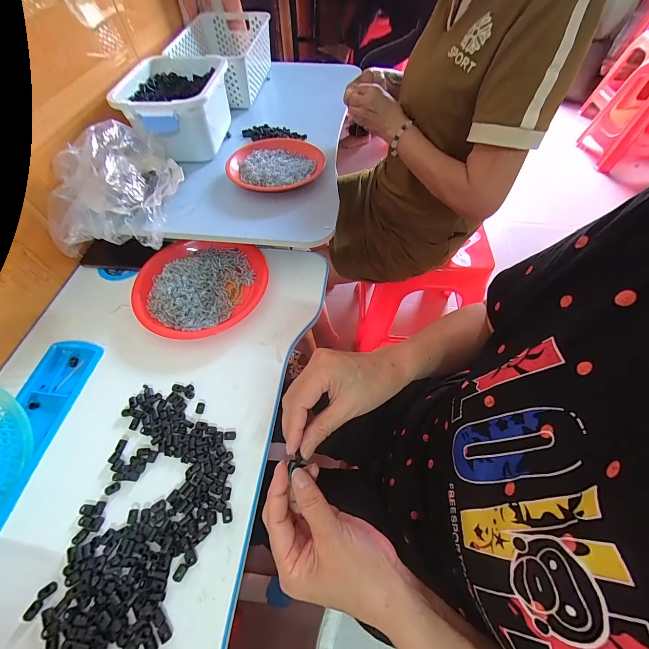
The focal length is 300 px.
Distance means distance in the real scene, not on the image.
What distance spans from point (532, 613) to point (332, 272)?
0.736 meters

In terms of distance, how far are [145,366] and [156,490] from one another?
0.183m

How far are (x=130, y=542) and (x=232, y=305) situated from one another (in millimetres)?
341

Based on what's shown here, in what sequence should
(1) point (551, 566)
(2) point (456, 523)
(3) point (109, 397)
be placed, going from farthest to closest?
(3) point (109, 397), (2) point (456, 523), (1) point (551, 566)

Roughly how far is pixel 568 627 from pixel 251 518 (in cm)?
30.4

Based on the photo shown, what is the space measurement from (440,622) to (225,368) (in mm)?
369

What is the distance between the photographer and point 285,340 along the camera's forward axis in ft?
1.574

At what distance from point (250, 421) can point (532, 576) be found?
33.0 cm

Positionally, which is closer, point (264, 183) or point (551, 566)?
point (551, 566)

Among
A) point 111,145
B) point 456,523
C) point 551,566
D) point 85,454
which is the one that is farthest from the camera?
point 111,145

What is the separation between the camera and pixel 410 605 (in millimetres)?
212

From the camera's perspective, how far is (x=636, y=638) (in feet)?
0.458

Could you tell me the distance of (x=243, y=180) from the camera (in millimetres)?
590

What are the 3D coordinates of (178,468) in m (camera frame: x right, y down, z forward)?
(-0.189, 0.187, 0.383)

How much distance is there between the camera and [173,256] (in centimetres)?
56.1

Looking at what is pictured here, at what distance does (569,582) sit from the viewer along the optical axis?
167 mm

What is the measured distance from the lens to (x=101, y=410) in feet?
1.417

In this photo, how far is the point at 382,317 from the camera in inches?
39.26

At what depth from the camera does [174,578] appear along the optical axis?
325 mm

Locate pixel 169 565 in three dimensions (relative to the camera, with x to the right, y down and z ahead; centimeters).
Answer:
(-17.4, 26.9, 33.1)

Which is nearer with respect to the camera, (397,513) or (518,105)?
(397,513)

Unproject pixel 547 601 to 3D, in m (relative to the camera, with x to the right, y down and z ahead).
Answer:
(0.131, 0.163, 0.174)

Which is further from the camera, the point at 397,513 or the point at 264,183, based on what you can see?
the point at 264,183
